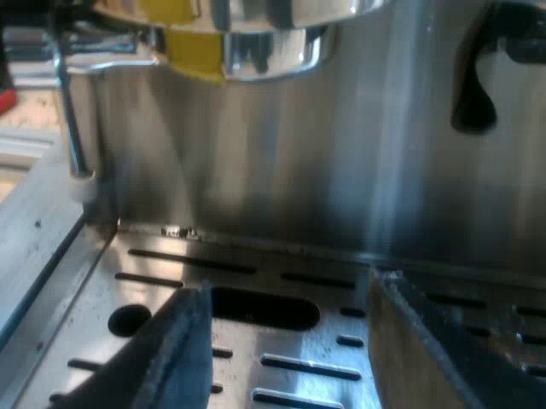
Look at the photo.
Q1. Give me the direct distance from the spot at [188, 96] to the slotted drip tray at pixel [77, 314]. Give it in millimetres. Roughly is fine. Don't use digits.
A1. one hundred eleven millimetres

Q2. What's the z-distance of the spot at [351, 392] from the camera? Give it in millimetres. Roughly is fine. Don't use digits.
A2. two hundred twelve millimetres

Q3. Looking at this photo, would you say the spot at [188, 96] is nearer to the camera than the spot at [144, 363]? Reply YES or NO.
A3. NO

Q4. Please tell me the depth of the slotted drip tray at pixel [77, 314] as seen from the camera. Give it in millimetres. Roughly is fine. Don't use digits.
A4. two hundred forty millimetres

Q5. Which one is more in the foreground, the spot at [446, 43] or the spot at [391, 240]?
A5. the spot at [446, 43]

